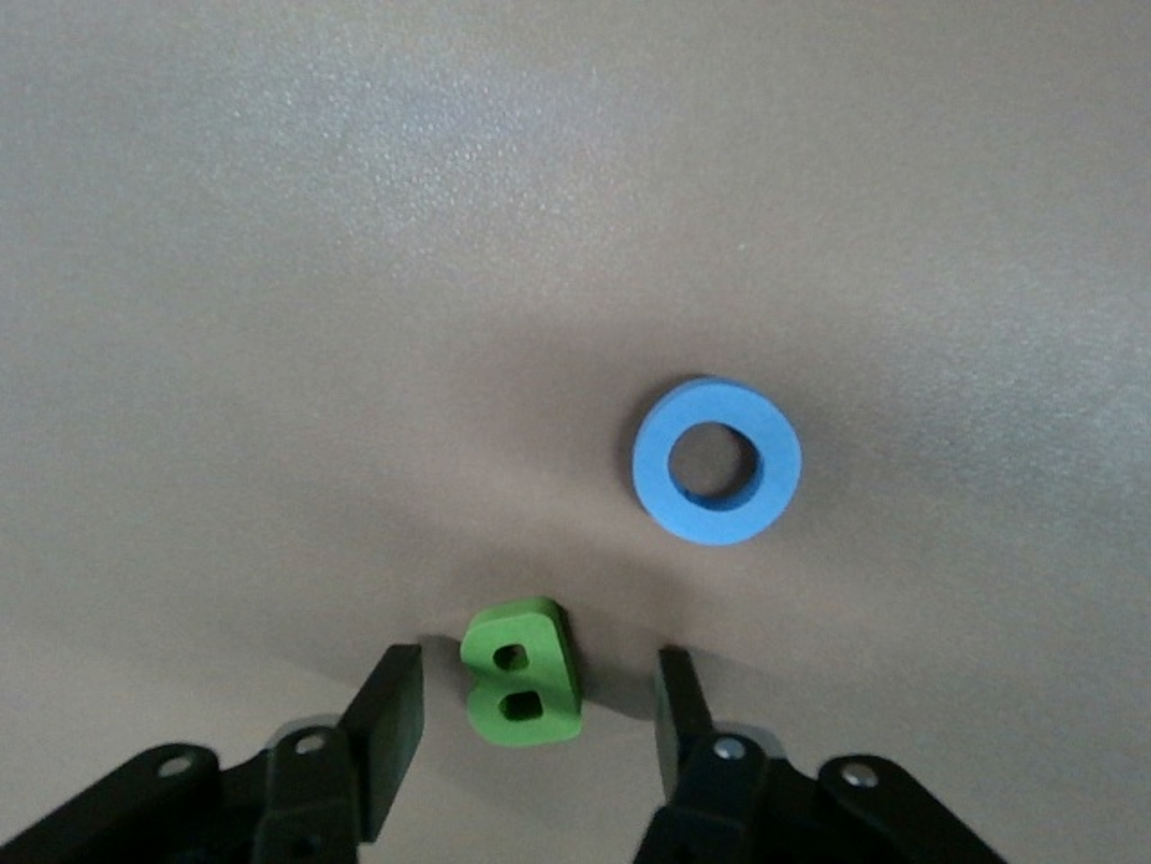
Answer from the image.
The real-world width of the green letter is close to 22mm.
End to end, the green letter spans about 33mm.
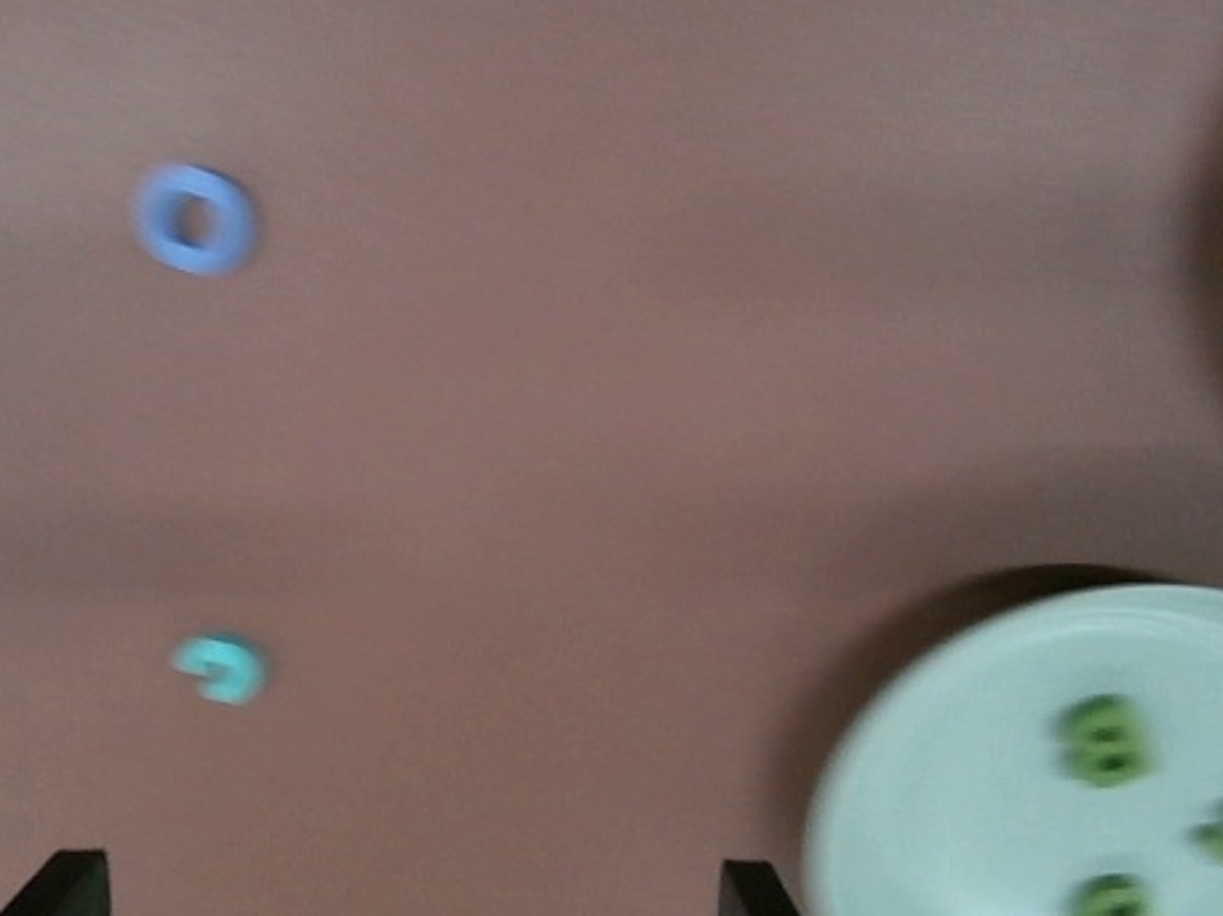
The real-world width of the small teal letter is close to 31mm.
